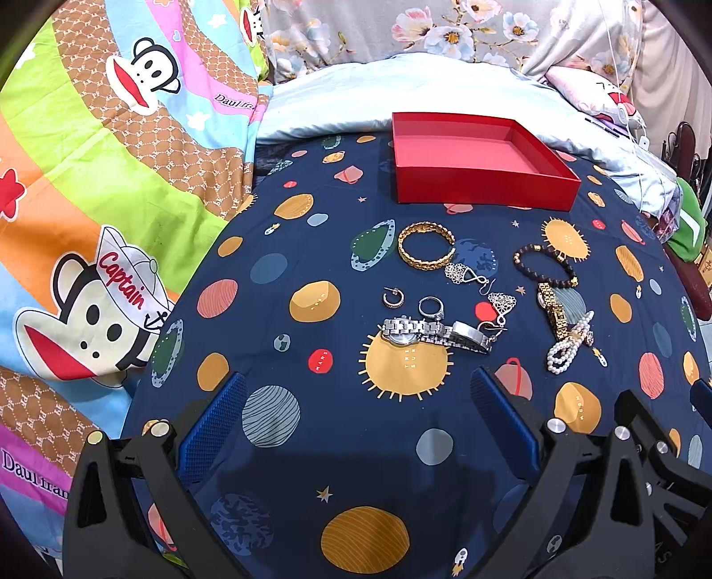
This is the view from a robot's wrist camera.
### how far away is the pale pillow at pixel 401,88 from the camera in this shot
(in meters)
0.602 m from the camera.

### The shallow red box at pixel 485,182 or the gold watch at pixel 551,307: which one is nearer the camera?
The gold watch, it seems.

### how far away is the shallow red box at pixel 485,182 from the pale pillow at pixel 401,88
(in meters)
About 0.546 m apart.

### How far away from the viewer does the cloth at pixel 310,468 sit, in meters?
0.152 m.

